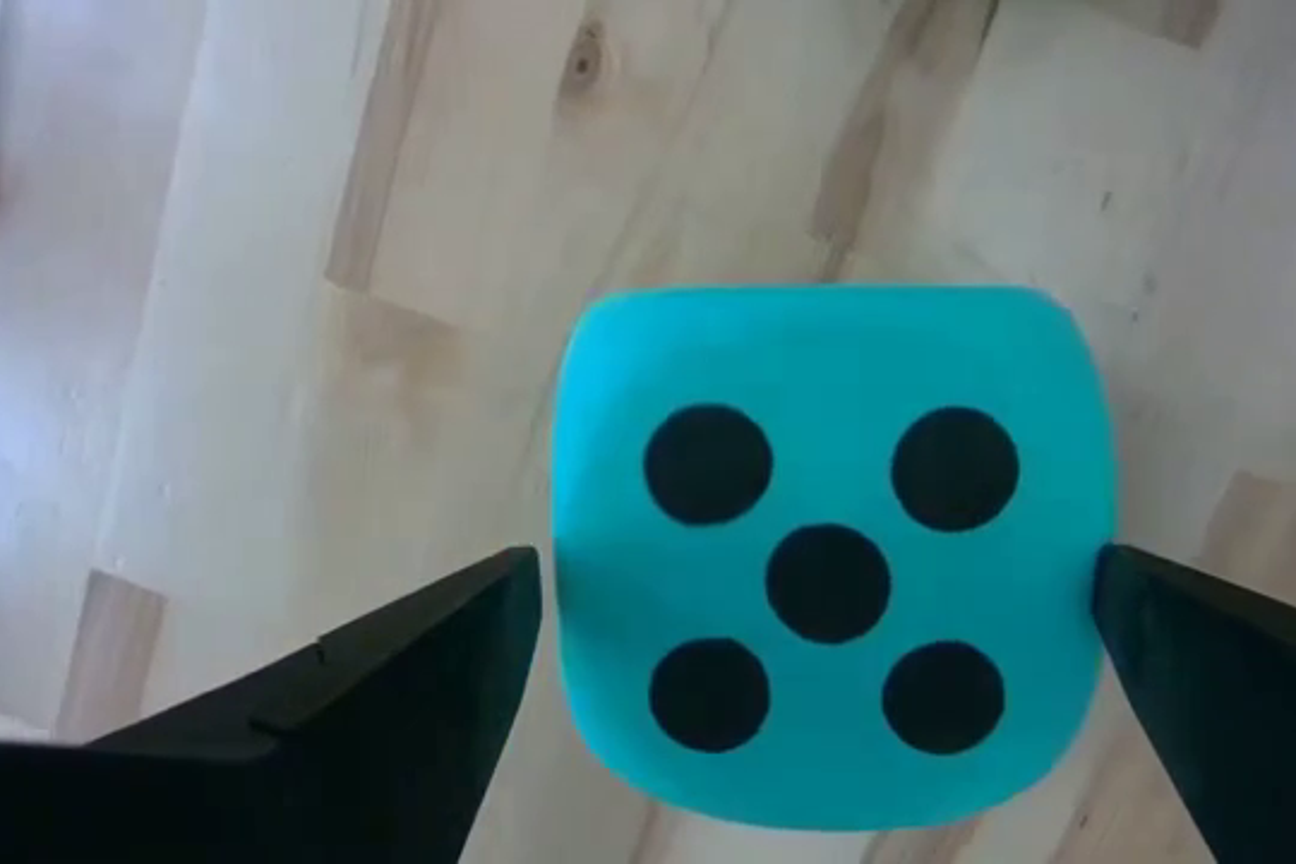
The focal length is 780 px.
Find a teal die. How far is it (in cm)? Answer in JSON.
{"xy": [829, 589], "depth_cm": 10.4}
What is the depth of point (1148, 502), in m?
0.179
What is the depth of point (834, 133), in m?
0.174
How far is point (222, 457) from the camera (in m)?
0.200
